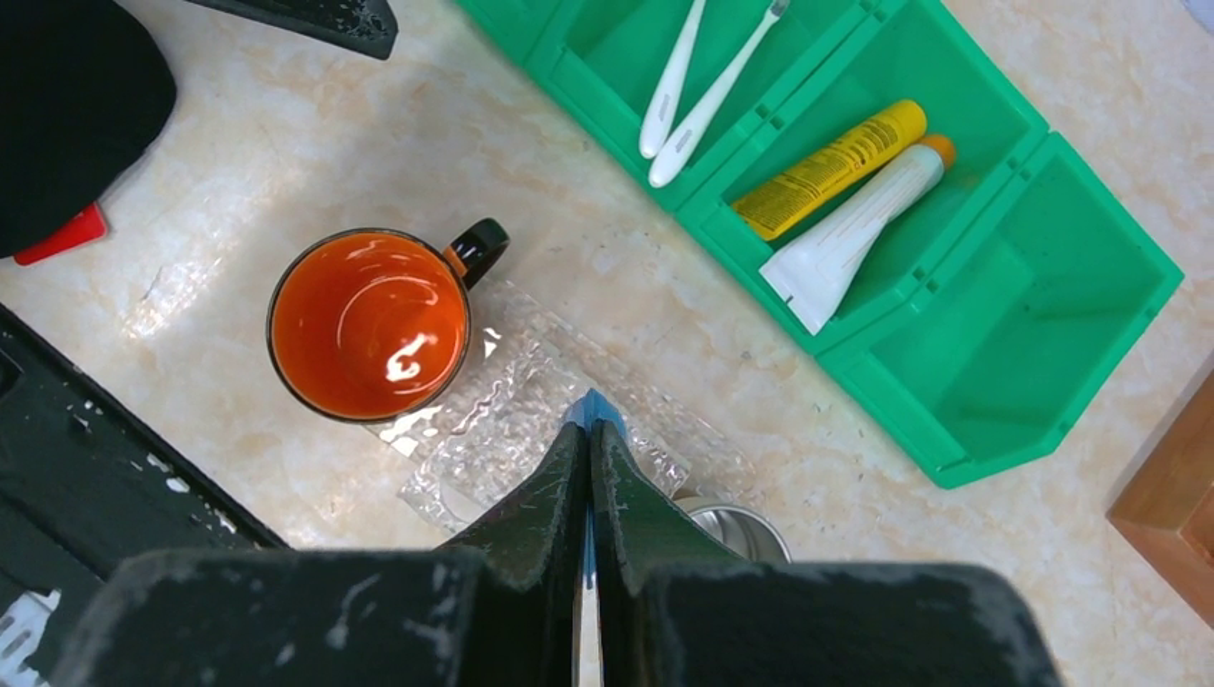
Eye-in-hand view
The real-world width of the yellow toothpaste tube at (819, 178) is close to three centimetres.
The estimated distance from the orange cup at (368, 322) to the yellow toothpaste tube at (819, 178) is twenty-eight centimetres.
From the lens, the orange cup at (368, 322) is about thirty-five centimetres away.
